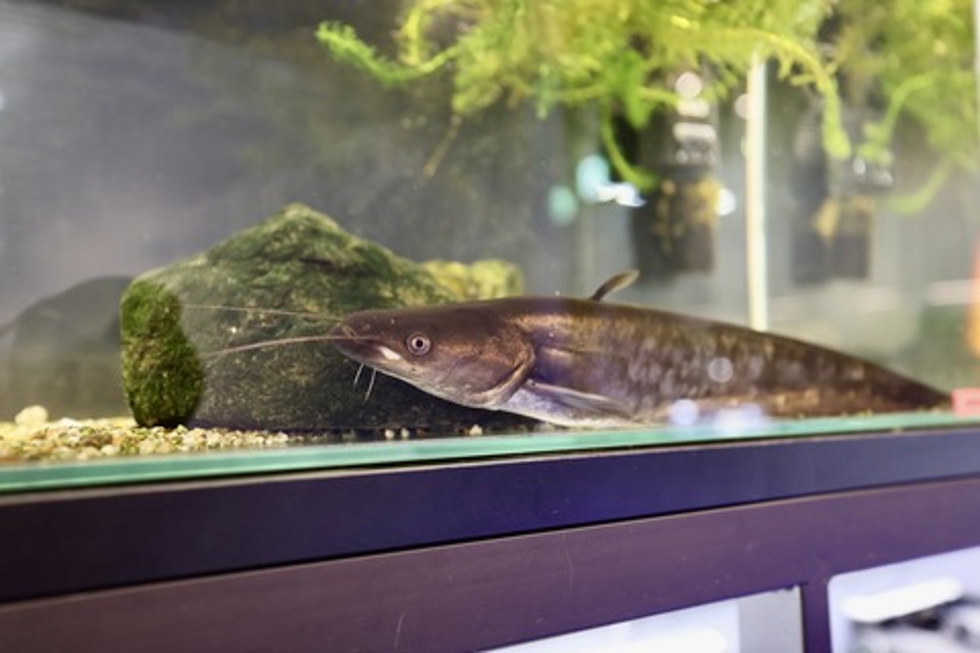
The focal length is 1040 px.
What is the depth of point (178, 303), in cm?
71.8
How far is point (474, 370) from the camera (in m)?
0.737
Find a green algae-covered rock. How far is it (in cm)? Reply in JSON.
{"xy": [268, 311], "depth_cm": 71.3}
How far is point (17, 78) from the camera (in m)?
0.916
